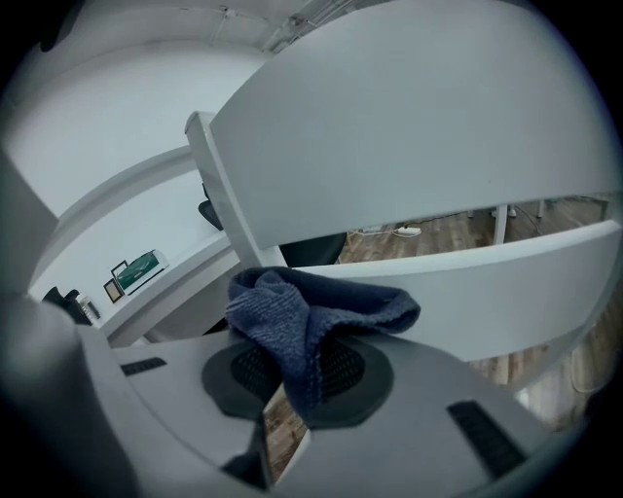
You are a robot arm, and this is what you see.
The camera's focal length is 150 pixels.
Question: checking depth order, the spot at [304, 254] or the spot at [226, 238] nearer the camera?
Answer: The spot at [226, 238].

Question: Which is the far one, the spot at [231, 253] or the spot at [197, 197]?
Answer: The spot at [197, 197].

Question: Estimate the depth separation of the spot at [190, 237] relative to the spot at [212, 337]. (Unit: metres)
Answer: Approx. 0.91 meters.

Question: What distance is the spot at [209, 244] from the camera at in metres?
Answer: Approx. 0.27 meters.

